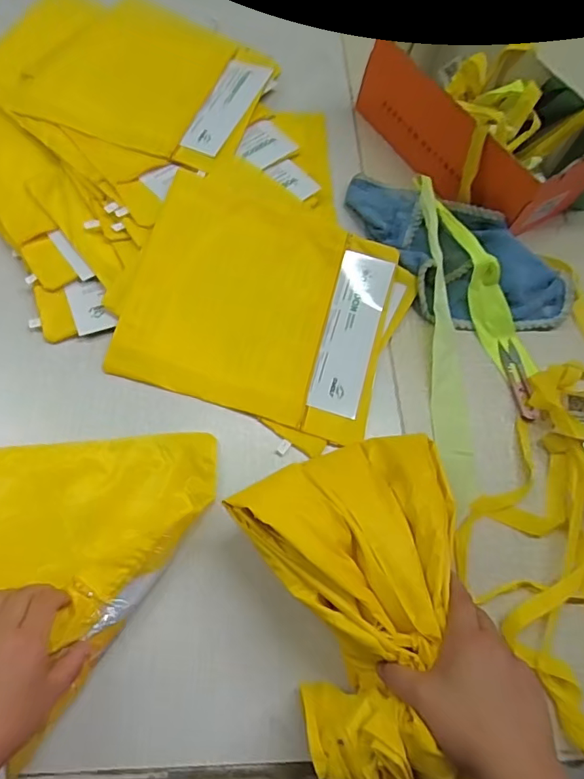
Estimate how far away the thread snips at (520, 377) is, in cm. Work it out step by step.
Edge pixels: (504, 343), (532, 422)
Physical size ≈ 9.7 cm
Size in the image = sqrt((532 - 504)^2 + (422 - 343)^2) = 84 px
Focal length ≈ 500 px
Distance from the camera = focal length * physical size / size in the image = 500 * 9.7 / 84 = 57.7 cm
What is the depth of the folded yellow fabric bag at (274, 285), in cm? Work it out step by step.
Edge pixels: (111, 287), (372, 393)
Physical size ≈ 32.3 cm
Size in the image = sqrt((372 - 111)^2 + (393 - 287)^2) = 282 px
Distance from the camera = focal length * physical size / size in the image = 500 * 32.3 / 282 = 57.3 cm
